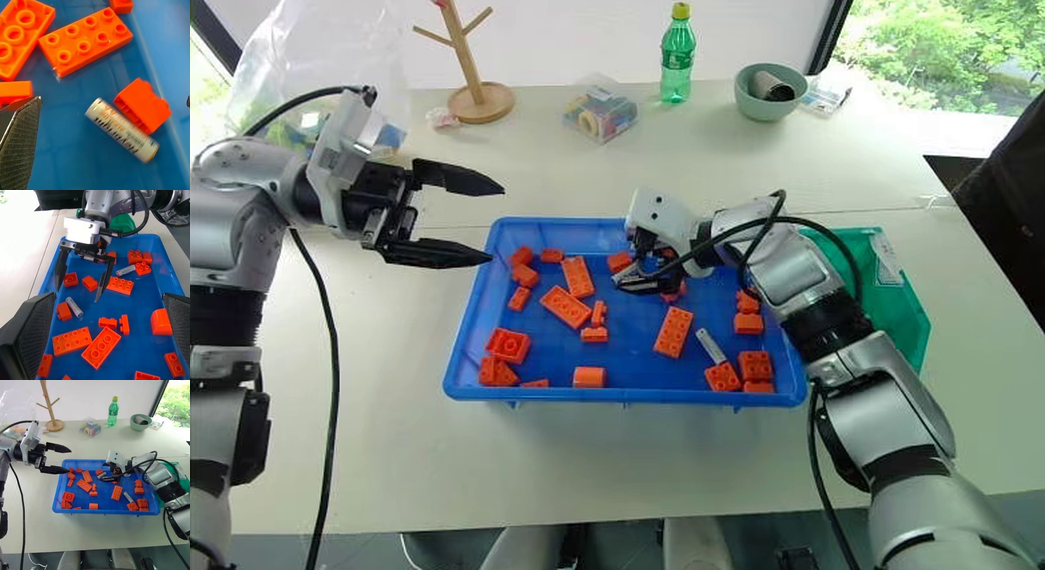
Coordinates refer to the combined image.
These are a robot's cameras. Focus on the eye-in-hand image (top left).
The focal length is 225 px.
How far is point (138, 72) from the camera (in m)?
0.165
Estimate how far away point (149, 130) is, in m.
0.139
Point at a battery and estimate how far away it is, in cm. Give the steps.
Pixel: (122, 129)
Edge pixels: (90, 105), (153, 155)
Span in pixels = sqrt((153 - 90)**2 + (155 - 105)**2) = 80 px
Actual span ~ 4.9 cm
Distance = focal length * actual span / span in pixels = 225 * 4.9 / 80 = 13.8 cm
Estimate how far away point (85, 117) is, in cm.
14.8
